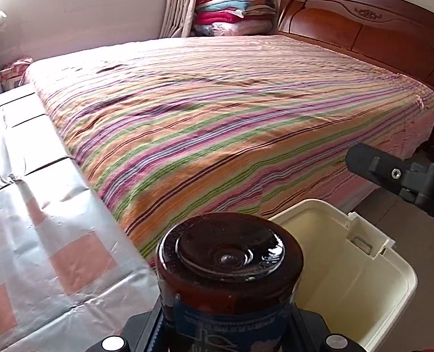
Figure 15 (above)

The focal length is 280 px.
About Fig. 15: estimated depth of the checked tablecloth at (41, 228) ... 10.7 inches
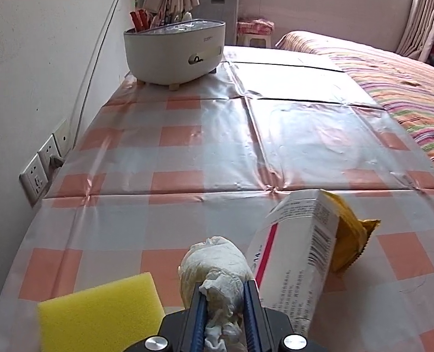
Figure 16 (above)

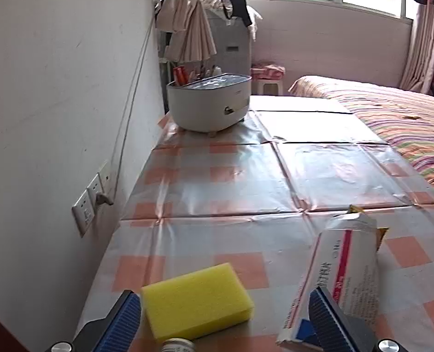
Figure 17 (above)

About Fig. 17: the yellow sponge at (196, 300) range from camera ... 9.0 inches
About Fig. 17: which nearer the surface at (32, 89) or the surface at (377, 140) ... the surface at (32, 89)
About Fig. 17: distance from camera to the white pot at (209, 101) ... 23.7 inches
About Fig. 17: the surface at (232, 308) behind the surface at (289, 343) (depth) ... 1.7 inches
